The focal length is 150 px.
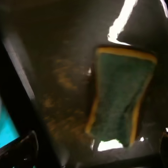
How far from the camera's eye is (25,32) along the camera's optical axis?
18.0 centimetres

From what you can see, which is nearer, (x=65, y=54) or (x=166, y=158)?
(x=166, y=158)

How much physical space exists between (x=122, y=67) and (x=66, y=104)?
85mm

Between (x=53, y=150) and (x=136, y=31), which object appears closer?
(x=136, y=31)

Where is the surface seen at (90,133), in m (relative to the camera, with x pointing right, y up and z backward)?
(0.007, -0.052, -0.161)

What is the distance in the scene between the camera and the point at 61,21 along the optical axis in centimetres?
16.6

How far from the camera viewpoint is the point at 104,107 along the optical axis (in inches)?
6.00

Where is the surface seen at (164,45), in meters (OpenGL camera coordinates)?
(0.080, 0.038, -0.146)

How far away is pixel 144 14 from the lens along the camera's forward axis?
5.66 inches

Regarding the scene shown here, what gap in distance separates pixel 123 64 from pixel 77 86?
0.064 meters

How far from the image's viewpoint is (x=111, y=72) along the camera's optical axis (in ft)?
0.462

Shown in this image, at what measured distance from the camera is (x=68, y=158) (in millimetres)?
209

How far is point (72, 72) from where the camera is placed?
0.177m

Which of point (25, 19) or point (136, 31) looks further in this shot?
point (25, 19)

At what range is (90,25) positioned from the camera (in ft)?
0.524

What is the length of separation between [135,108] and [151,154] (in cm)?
7.5

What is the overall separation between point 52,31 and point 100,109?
0.322 ft
